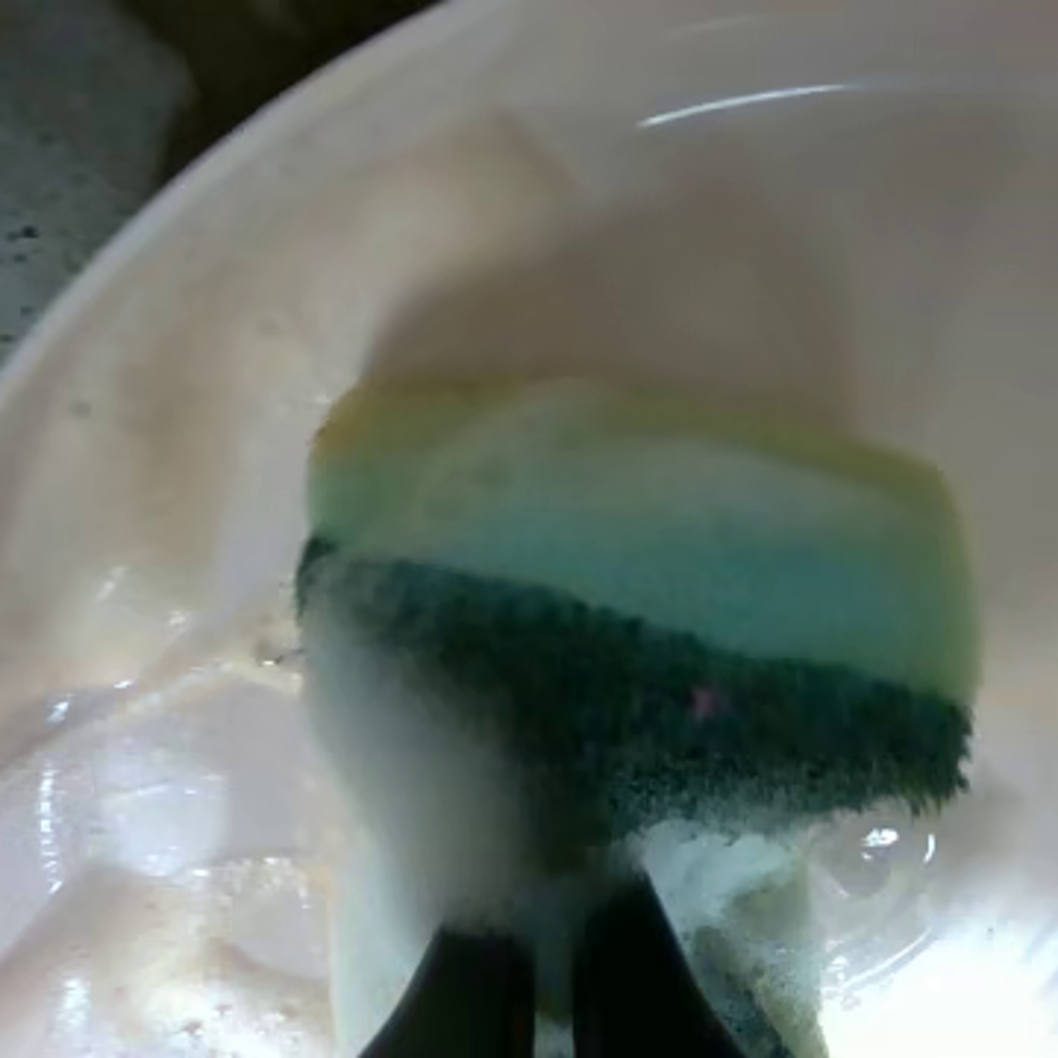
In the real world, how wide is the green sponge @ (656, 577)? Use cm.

4 cm wide.

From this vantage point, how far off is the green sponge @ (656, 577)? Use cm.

8 cm.

